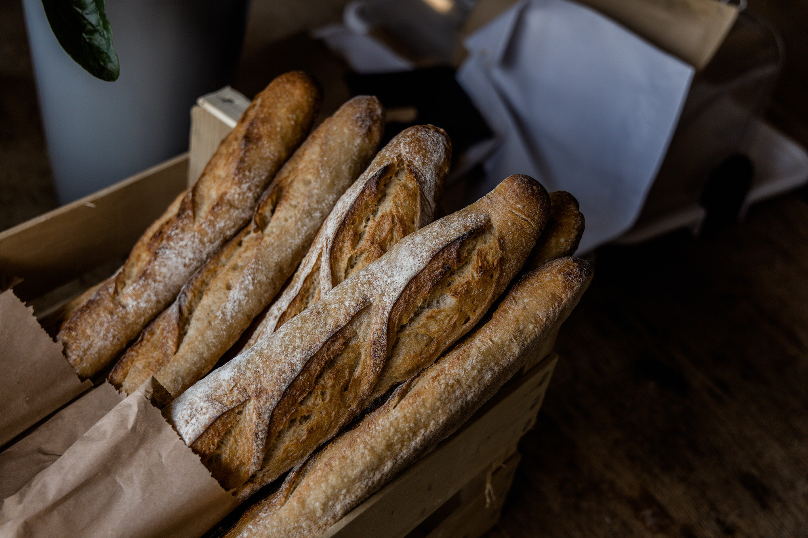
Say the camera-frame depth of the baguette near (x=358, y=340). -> Estimated at 59.4 centimetres.
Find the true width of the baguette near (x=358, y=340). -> My estimate is 7.6 centimetres.
